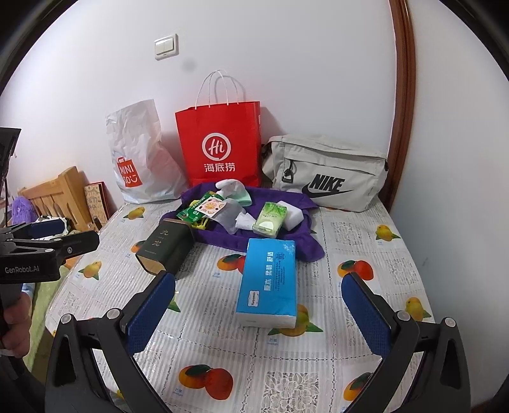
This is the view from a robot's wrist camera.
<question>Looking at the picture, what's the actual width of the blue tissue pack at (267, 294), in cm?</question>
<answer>8.6 cm wide.</answer>
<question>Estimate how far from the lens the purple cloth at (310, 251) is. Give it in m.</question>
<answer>It's about 0.385 m away.</answer>
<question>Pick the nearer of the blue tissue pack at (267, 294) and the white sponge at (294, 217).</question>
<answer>The blue tissue pack is the nearer one.</answer>
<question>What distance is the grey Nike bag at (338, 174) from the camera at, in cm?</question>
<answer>Around 48.3 cm.</answer>
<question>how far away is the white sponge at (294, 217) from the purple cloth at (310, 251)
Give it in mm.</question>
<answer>About 88 mm.</answer>
